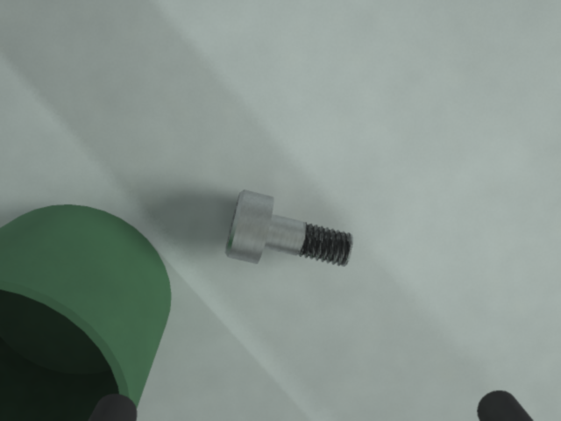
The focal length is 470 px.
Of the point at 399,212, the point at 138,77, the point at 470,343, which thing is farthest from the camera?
the point at 470,343

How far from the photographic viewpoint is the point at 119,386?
0.498 feet

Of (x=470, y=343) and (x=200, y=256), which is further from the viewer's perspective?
(x=470, y=343)

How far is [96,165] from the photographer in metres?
0.211

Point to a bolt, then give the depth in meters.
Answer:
(281, 234), 0.201 meters

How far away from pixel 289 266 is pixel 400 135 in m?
0.080

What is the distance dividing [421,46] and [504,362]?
17.0 centimetres

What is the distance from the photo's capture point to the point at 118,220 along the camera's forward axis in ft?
0.704

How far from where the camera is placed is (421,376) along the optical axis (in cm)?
25.1

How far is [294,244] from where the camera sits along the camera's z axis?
202 millimetres

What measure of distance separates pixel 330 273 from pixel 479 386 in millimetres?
107

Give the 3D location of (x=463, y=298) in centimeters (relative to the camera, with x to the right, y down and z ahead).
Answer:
(9.3, 4.5, 23.9)

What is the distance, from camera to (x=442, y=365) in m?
0.250

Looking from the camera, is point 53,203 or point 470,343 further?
point 470,343

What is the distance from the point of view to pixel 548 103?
214mm

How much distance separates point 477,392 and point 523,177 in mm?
119

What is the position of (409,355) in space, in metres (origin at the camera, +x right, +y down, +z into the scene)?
(0.068, 0.076, 0.247)

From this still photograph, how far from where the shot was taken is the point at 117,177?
213 mm
